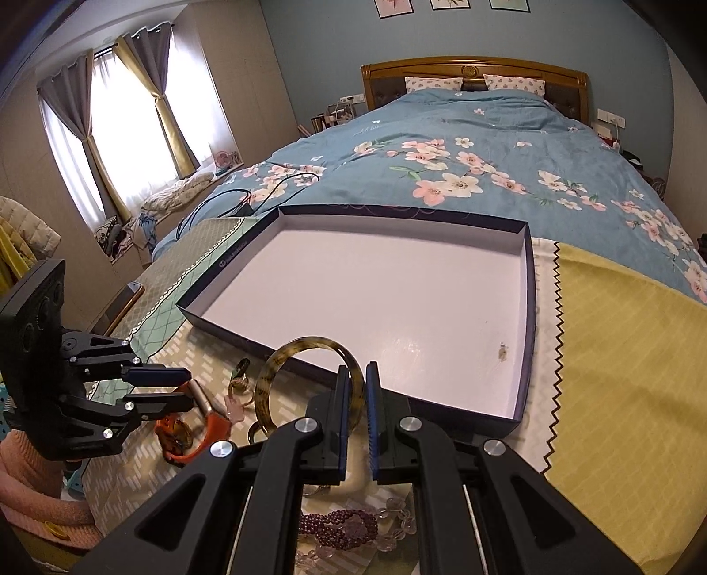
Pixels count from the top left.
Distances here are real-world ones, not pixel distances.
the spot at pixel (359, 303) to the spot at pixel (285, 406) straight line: 10.1 centimetres
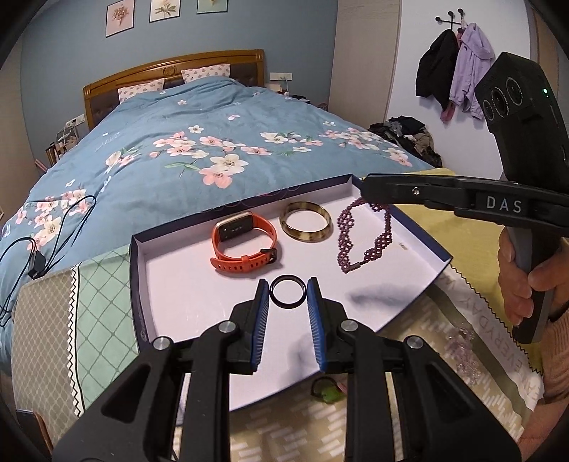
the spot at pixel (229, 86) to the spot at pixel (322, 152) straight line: 133.0 centimetres
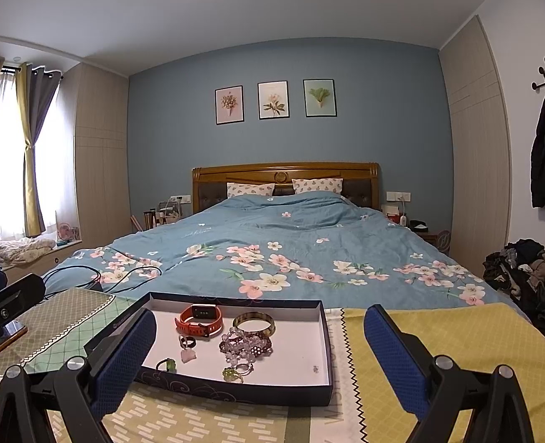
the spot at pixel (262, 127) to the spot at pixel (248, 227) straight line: 146.3 centimetres
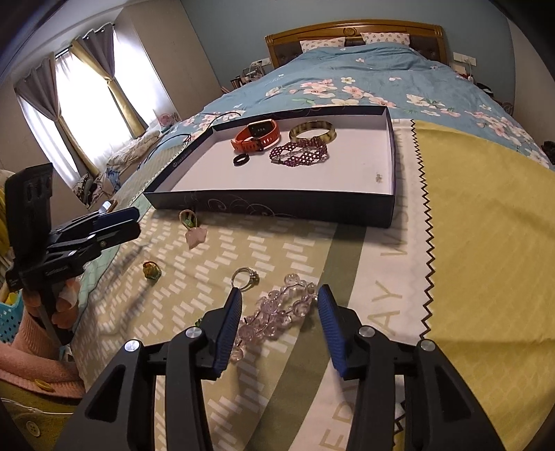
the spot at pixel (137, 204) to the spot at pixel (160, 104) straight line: 258.6 centimetres
